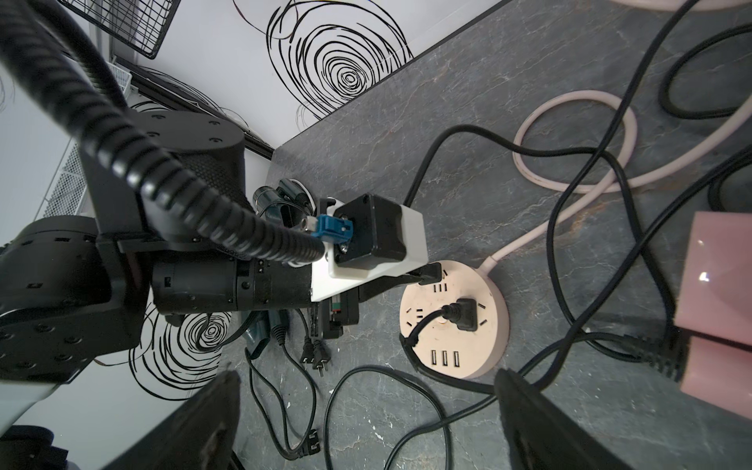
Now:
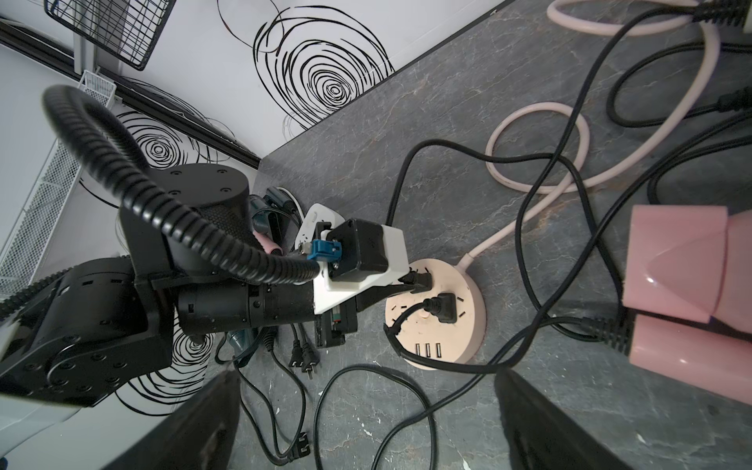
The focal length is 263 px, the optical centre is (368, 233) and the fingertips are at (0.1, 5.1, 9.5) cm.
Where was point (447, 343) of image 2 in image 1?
[466, 352]
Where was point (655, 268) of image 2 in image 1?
[716, 284]
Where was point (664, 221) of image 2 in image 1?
[731, 230]
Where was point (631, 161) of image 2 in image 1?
[689, 159]
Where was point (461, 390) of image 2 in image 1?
[482, 404]
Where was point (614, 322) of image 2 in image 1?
[662, 343]
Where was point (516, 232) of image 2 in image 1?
[547, 234]
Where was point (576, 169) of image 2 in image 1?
[620, 166]
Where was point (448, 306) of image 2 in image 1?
[468, 313]
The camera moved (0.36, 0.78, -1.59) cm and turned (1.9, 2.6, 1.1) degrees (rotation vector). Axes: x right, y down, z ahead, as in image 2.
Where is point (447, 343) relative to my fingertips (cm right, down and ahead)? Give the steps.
Same point in image 1: (466, 352)
Lens distortion: small
Corrected for the turn = (466, 352) rotated by (-1.9, -2.6, -1.1) degrees = (456, 359)
Parallax in y = 359 - 343 = 16 px
Pixels from centre = 359 - 233 = 126 px
Depth = (focal length * move down - pixels from centre * move ahead) / parallax = (263 * 0.78 - 126 * (-1.59)) / 16 = (205.14 - (-200.34)) / 16 = 405.48 / 16 = 25.3 cm
Right of the camera: about 7.6 cm
Down from the camera: about 9.9 cm
Offset = (right, down, depth) - fingertips = (7.6, 9.9, 25.3) - (0.1, 5.1, 9.5) = (7.5, 4.8, 15.8) cm
Is that point where the fingertips would close? no
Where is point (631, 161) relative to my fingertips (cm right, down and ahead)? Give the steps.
Same point in image 1: (689, 159)
Lens distortion: small
Corrected for the turn = (689, 159) rotated by (-1.9, -2.6, -1.1) degrees = (657, 166)
Parallax in x = 657 - 631 = 26 px
Pixels from centre = 657 - 368 = 289 px
Depth = (focal length * move right - pixels from centre * move ahead) / parallax = (263 * 0.36 - 289 * (-1.59)) / 26 = (94.68 - (-459.51)) / 26 = 554.19 / 26 = 21.3 cm
Right of the camera: about 21.4 cm
Down from the camera: about -5.5 cm
Offset = (right, down, depth) - fingertips = (21.4, -5.5, 21.3) - (0.1, 5.1, 9.5) = (21.3, -10.6, 11.8) cm
Is that point where the fingertips would close? no
